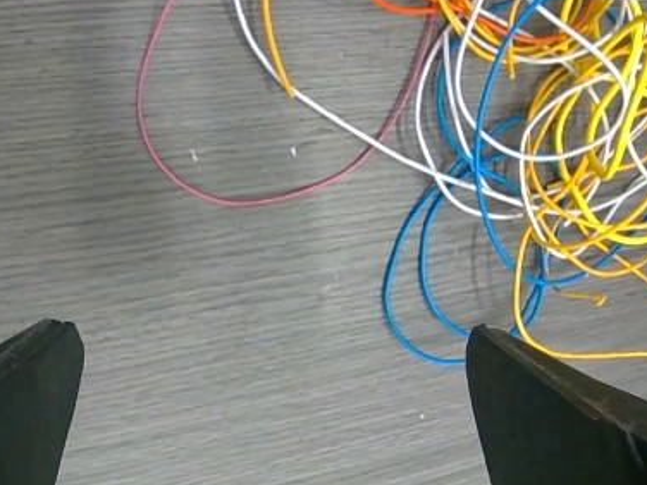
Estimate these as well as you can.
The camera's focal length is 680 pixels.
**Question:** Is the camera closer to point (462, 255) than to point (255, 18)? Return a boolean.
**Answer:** False

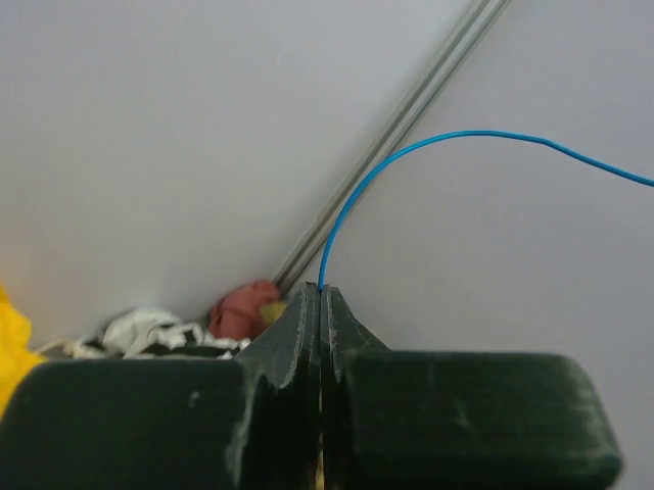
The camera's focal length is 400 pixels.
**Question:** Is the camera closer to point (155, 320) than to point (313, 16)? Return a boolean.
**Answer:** False

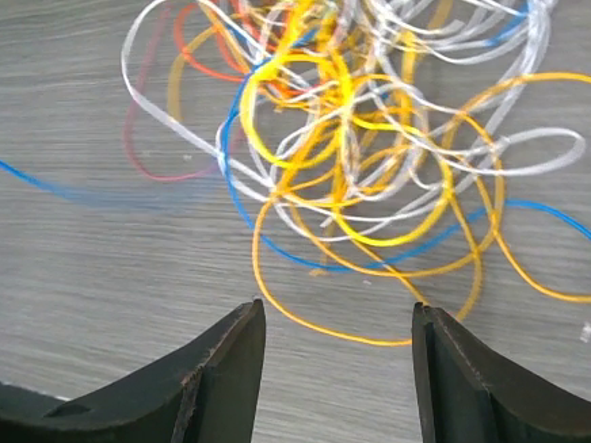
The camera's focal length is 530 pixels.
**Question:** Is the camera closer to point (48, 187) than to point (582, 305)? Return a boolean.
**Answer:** False

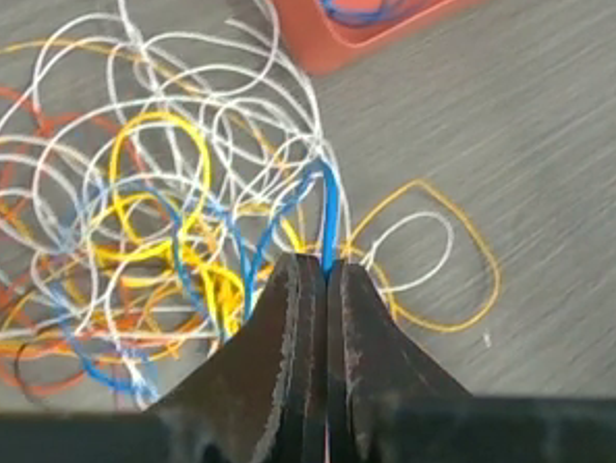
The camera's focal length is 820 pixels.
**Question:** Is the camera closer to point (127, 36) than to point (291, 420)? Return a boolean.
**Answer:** False

